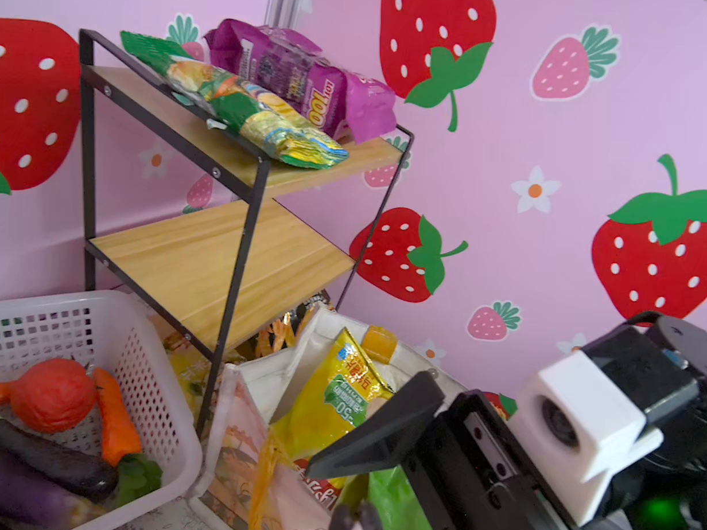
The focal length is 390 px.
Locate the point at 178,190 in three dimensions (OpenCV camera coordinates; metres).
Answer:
(-0.296, -0.115, 0.670)

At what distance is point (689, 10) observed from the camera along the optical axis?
17.60 inches

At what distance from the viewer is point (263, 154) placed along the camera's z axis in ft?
0.941

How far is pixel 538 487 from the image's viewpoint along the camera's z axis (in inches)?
6.36

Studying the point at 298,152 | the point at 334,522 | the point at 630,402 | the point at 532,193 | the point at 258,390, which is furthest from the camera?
the point at 532,193

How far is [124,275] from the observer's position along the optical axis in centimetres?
41.6

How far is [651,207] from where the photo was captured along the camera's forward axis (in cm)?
51.5

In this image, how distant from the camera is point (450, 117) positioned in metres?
0.596

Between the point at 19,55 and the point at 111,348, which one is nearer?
the point at 19,55

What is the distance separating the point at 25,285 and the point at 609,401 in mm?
644

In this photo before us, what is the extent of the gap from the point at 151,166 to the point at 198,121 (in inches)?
12.74

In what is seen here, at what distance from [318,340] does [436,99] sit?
0.386 metres

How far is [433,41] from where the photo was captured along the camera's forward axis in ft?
1.887

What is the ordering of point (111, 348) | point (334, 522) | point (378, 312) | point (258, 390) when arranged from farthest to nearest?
point (378, 312)
point (111, 348)
point (258, 390)
point (334, 522)

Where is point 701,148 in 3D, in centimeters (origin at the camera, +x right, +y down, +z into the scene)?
(42.0, -12.9, 47.5)

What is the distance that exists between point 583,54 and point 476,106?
0.135m

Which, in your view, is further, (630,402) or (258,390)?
(258,390)

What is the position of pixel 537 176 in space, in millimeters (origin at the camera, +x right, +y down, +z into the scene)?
(265, -116, 564)

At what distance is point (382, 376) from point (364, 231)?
34.4cm

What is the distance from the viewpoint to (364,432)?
0.191m

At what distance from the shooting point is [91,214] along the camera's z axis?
42.3 centimetres

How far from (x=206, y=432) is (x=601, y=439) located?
0.405 m

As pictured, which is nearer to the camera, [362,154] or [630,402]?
[630,402]
